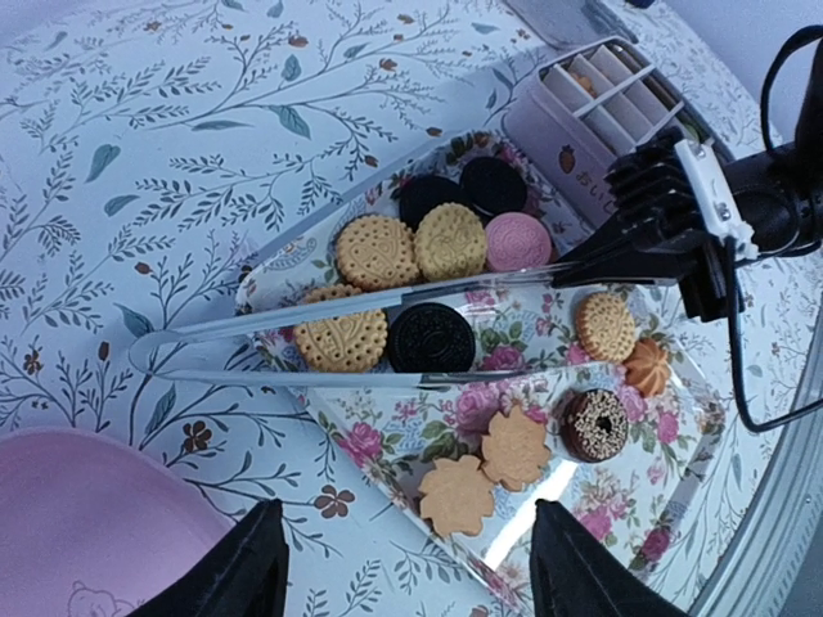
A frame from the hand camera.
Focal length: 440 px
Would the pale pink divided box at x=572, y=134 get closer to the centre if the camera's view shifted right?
yes
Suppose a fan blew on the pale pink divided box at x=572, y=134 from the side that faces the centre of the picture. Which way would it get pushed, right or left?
right
